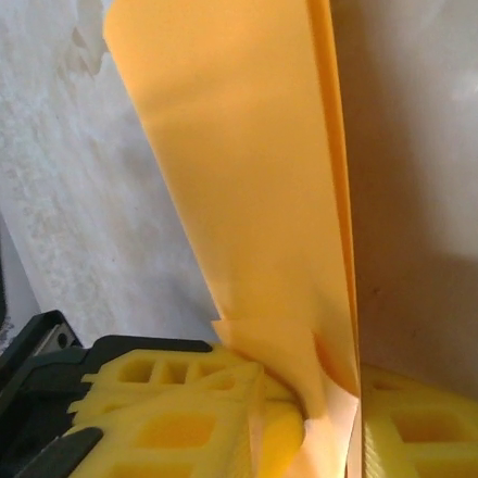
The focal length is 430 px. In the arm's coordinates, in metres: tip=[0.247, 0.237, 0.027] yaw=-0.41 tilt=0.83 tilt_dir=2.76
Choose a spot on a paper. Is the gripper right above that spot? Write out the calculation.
Paper: pixel (221, 42)
Going straight down, the gripper lands at: (358, 344)
Gap right in the image ≈ -0.039 m
Gap up in the image ≈ 0.066 m
Image right, in the arm's axes = (cos(yaw), sin(yaw)) = (cos(-0.41), sin(-0.41)) = (0.917, -0.399)
Image up, in the arm's axes = (-sin(yaw), cos(yaw)) = (0.399, 0.917)
Move = gap right * image right + gap up * image up = -0.039 * (0.917, -0.399) + 0.066 * (0.399, 0.917) = (-0.009, 0.076) m
New position = tip + move = (0.247, 0.237) + (-0.009, 0.076) = (0.238, 0.313) m
Distance to move = sqrt((-0.009)^2 + 0.076^2) = 0.077 m
Lined up (within 0.02 m)? 0.077 >= 0.02, so no
